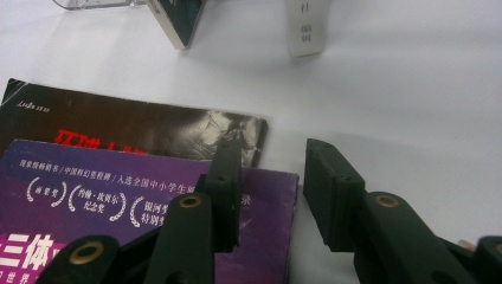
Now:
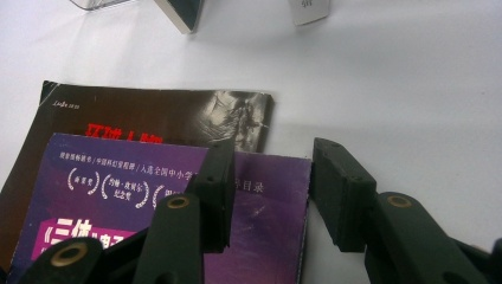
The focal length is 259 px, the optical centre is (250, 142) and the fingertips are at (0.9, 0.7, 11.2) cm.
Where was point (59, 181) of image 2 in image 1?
[16, 192]
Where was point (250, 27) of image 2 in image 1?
[246, 52]
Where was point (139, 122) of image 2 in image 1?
[120, 133]
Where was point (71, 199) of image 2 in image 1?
[29, 212]
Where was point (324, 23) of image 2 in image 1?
[319, 57]
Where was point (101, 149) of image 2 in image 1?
[71, 158]
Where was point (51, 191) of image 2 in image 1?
[4, 202]
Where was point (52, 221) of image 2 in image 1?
[2, 238]
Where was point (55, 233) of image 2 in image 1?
[3, 251]
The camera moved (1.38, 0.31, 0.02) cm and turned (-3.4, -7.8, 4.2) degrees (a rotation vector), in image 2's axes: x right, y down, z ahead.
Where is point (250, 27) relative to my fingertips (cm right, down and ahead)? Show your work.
Match in image 1: (246, 52)
Lens distortion: small
Without the rotation = (246, 52) rotated by (3.4, 7.8, -4.2) degrees = (274, 33)
Parallax in x = 274 - 250 = 24 px
Pixels from centre = 274 - 250 = 24 px
Depth = (focal length * move right - pixels from centre * move ahead) / parallax = (259 * 1.38 - 24 * 0.02) / 24 = (357.42 - 0.48) / 24 = 356.94 / 24 = 14.9 cm
Right of the camera = (x - centre x) * depth / focal length = (250 - 250) * 14.9 / 259 = 0.0 cm
Down from the camera = (y - centre y) * depth / focal length = (27 - 142) * 14.9 / 259 = -6.6 cm
Offset = (right, down, depth) - fingertips = (0.0, -6.6, 14.9) - (0.9, 0.7, 11.2) = (-0.9, -7.3, 3.7) cm
Is that point where the fingertips would close? no
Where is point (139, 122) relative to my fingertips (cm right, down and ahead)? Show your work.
Match in image 1: (120, 133)
Lens distortion: small
Without the rotation = (120, 133) rotated by (3.4, 7.8, -4.2) degrees = (160, 126)
Parallax in x = 160 - 139 = 21 px
Pixels from centre = 160 - 250 = -90 px
Depth = (focal length * move right - pixels from centre * move ahead) / parallax = (259 * 1.38 - (-90) * 0.02) / 21 = (357.42 - (-1.8)) / 21 = 359.22 / 21 = 17.1 cm
Right of the camera = (x - centre x) * depth / focal length = (139 - 250) * 17.1 / 259 = -7.3 cm
Down from the camera = (y - centre y) * depth / focal length = (122 - 142) * 17.1 / 259 = -1.3 cm
Offset = (right, down, depth) - fingertips = (-7.3, -1.3, 17.1) - (0.9, 0.7, 11.2) = (-8.2, -2.0, 5.9) cm
Is that point where the fingertips would close? no
